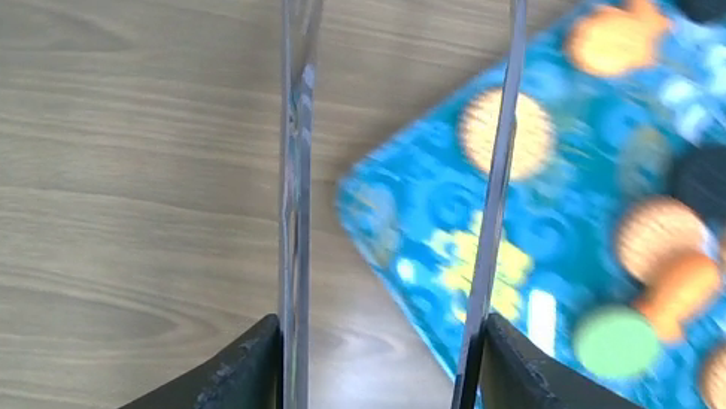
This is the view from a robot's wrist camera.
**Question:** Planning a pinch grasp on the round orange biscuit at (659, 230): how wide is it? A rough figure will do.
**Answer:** 4 centimetres.

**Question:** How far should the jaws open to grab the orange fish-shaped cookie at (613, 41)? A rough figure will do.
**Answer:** 4 centimetres.

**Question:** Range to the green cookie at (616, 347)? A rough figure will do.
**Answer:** 32 centimetres.

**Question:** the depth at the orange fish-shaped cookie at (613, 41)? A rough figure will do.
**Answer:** 30 centimetres.

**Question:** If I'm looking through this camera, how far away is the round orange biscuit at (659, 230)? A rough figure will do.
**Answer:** 31 centimetres.

